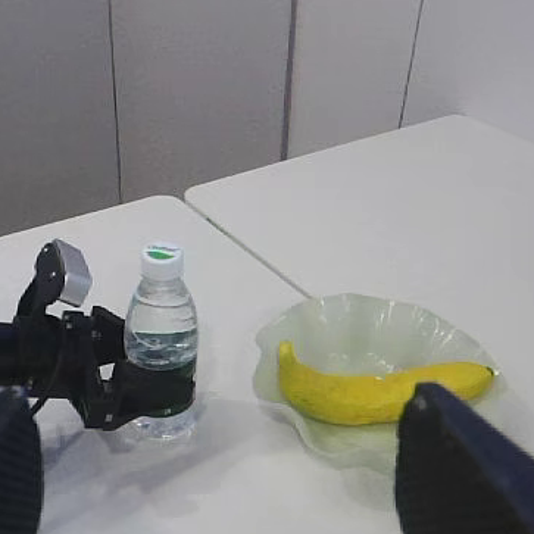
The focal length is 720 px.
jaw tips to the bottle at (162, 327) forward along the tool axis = 0.393 m
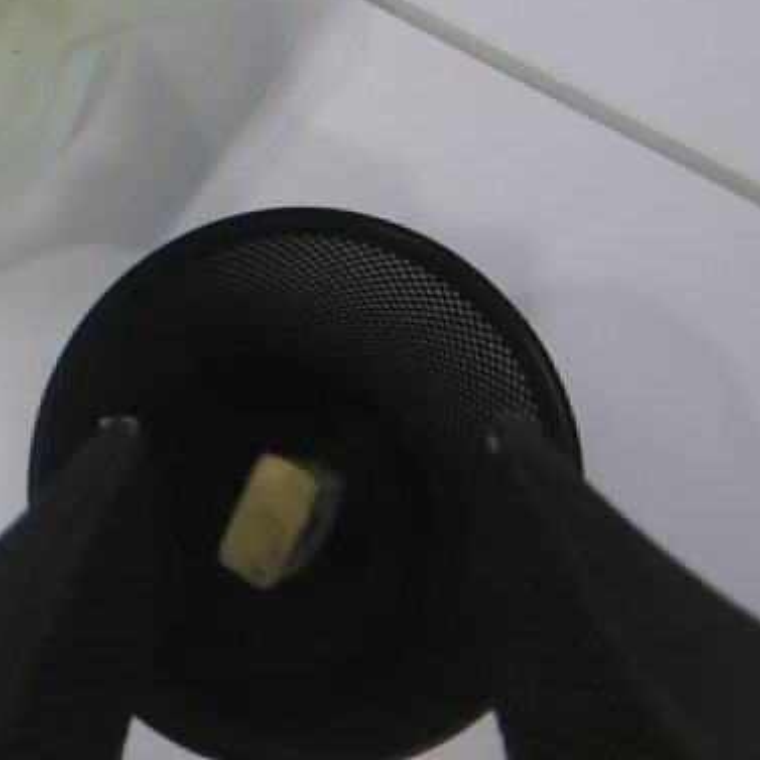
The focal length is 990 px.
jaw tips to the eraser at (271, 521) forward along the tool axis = 0.071 m
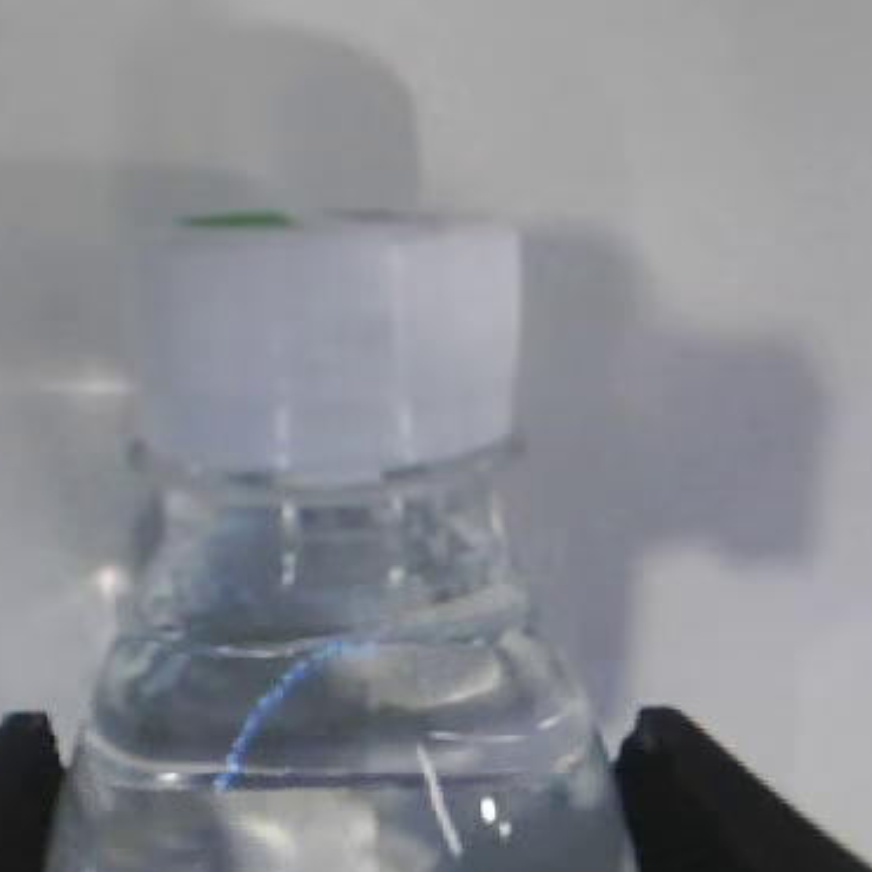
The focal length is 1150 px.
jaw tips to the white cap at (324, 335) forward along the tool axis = 0.011 m
